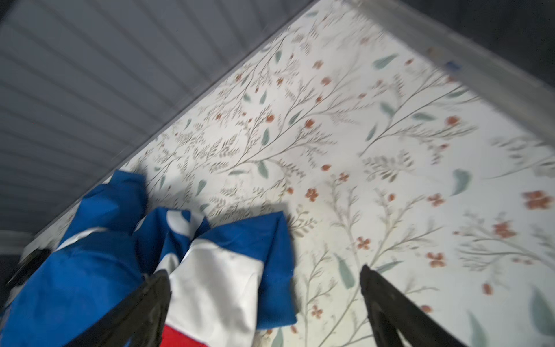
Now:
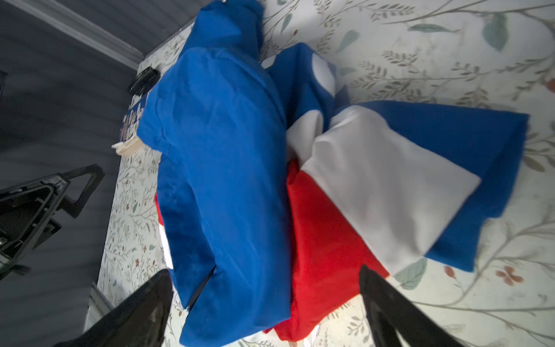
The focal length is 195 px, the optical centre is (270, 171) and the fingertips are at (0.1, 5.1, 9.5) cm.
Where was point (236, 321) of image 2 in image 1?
out of view
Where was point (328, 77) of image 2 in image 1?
[182, 223]
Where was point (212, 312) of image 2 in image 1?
out of view
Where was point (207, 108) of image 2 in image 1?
[69, 295]
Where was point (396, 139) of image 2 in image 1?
[221, 254]
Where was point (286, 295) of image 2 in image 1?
out of view
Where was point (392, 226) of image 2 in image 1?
[222, 322]
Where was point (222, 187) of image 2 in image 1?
out of view
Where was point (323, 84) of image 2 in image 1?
[178, 230]
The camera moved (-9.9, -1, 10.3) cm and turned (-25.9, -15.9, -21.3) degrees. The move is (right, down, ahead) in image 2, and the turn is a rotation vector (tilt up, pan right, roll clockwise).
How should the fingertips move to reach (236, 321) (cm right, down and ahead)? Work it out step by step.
In image 1: out of view, so can't triangulate
Depth by eye ≈ 16.9 cm
Right of the camera ≈ -2.9 cm
Down from the camera ≈ 12.2 cm
From the fingertips = (right, down, depth) − fingertips = (-2.9, 12.2, 16.9) − (0.1, 5.1, 9.5) = (-3.0, 7.1, 7.4) cm
Between the fingers? no
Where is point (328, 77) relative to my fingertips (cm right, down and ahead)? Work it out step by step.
In image 1: (182, 223)
Lens distortion: small
With the camera's turn undone = (182, 223) rotated by (25.9, 15.9, 21.3) degrees = (244, 110)
Disparity in x = 244 − 328 = -84 px
Pixels from centre = 244 − 270 = -26 px
Depth = (focal length × move right − pixels from centre × move ahead) / disparity = (195 × (-9.9) − (-26) × 10.3) / (-84) = (-1930.5 − (-267.8)) / (-84) = -1662.7 / (-84) = 19.8 cm
Right of the camera ≈ 5.9 cm
Down from the camera ≈ -8.9 cm
From the fingertips = (right, down, depth) − fingertips = (5.9, -8.9, 19.8) − (0.1, 5.1, 9.5) = (5.8, -14.0, 10.3) cm
Between the fingers? no
